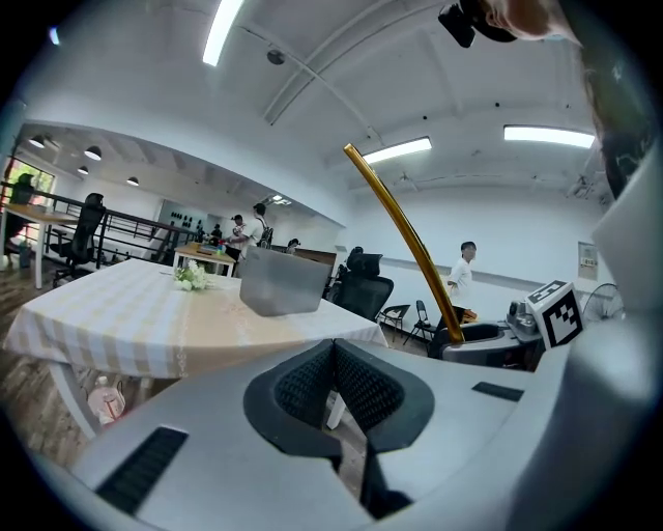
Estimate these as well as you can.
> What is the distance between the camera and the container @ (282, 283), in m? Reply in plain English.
Around 0.61 m.
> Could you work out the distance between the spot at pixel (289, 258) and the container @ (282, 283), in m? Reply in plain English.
Best guess: 0.11 m.
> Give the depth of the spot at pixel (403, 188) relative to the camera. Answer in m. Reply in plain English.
Looks like 3.62 m.
